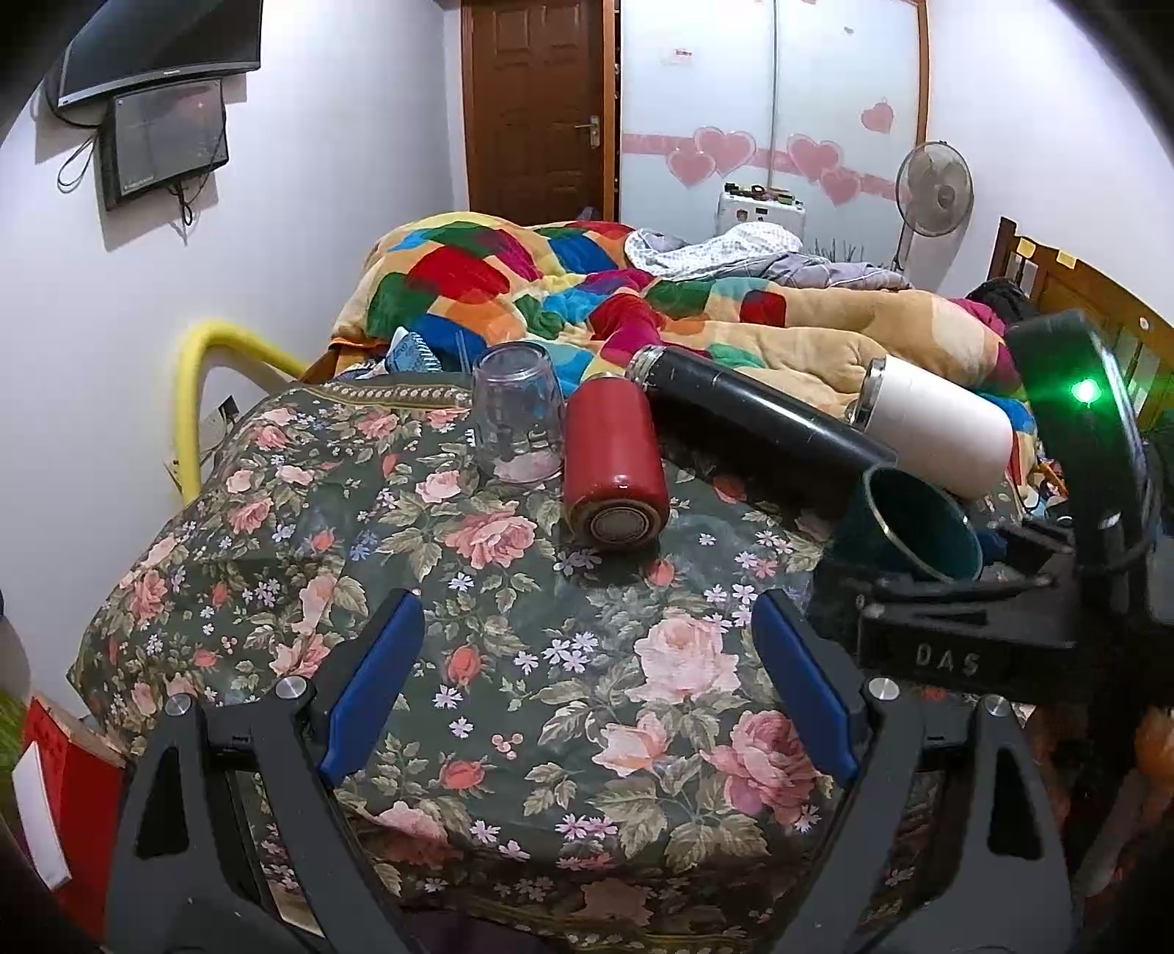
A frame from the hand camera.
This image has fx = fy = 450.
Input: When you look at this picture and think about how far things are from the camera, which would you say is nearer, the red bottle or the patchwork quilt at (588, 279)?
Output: Going with the red bottle.
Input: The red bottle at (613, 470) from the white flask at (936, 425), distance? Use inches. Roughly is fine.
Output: That's roughly 10in.
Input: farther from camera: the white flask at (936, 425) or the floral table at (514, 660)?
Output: That would be the white flask.
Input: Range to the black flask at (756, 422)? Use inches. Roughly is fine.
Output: That's 11in.
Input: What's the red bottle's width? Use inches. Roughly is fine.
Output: My estimate is 2in.
